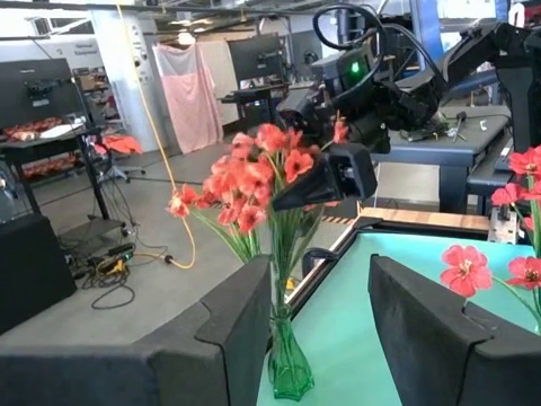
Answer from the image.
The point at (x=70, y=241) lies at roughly 2.97 m from the camera.
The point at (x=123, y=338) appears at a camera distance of 1.99 m.
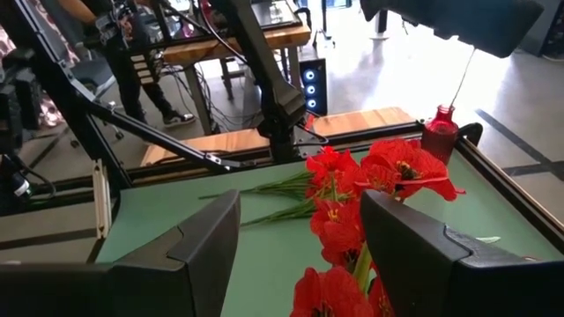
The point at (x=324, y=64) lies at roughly 2.13 m from the camera.
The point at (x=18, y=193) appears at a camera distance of 0.61 m.
